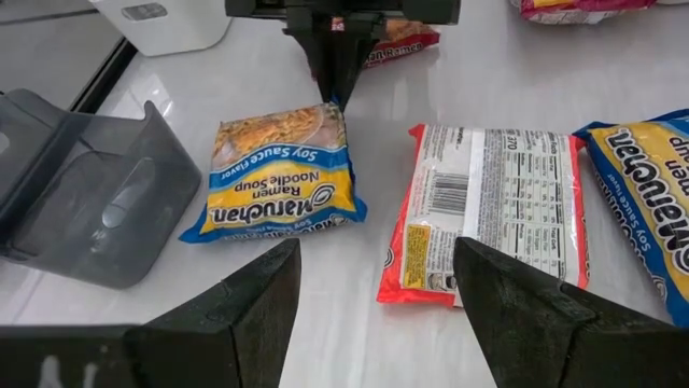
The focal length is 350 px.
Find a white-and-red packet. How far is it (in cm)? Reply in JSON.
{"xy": [490, 210], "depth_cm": 21.4}
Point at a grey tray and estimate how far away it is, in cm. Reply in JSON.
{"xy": [75, 183], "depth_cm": 35.8}
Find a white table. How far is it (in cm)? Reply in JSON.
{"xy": [646, 75], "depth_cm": 27.8}
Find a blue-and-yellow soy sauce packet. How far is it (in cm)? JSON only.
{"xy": [279, 172], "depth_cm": 26.8}
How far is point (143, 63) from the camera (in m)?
0.461
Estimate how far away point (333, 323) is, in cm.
23.0
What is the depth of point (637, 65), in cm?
28.5
